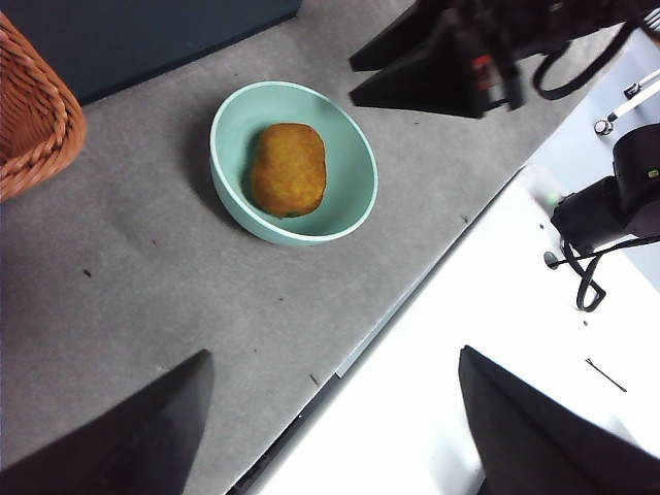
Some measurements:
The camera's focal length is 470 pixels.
Operator: What's the camera depth reading for the point at (427,358)?
[a] 0.370 m
[b] 1.527 m
[c] 0.752 m
Robot: [a]
Operator: What's the camera depth reading for the point at (164,110)?
[a] 0.182 m
[b] 0.342 m
Robot: [b]
Operator: What's the camera depth reading for the point at (76,411)?
[a] 0.254 m
[b] 0.085 m
[c] 0.147 m
Robot: [a]
Operator: What's the camera depth reading for the point at (332,358)?
[a] 0.524 m
[b] 0.333 m
Robot: [b]
